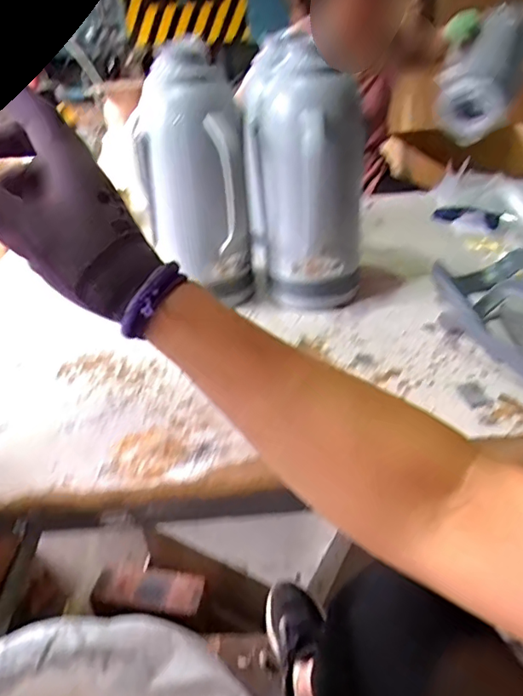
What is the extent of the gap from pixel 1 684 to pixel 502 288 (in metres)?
0.807

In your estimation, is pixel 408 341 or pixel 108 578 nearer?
pixel 408 341

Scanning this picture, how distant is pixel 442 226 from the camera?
3.769 ft

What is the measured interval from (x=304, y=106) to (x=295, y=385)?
1.622ft

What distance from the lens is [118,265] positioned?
293 mm

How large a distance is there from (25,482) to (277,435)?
0.379m

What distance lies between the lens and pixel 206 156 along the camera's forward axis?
0.750 m

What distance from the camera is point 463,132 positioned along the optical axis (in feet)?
4.901

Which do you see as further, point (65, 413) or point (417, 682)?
point (65, 413)

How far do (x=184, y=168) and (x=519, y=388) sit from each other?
54.5 cm

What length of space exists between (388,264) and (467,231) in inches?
7.85

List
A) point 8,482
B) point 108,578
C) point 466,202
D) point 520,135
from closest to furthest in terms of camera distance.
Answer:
point 8,482
point 108,578
point 466,202
point 520,135

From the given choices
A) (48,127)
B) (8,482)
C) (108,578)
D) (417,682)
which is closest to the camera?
(48,127)

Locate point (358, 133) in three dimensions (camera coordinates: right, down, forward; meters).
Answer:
(0.137, -0.305, 0.749)

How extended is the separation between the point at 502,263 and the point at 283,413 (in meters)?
0.691

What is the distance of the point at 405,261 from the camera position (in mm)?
1040

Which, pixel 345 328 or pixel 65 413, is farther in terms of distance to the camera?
pixel 345 328

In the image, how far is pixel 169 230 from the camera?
84.1 centimetres

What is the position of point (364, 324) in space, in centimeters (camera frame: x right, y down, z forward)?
(16.1, -3.7, 82.7)

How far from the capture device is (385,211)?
1232 millimetres

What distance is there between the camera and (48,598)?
113.8 cm

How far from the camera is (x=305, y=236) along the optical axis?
2.629 feet

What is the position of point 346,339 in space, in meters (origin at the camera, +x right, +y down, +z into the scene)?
(0.132, -0.014, 0.822)
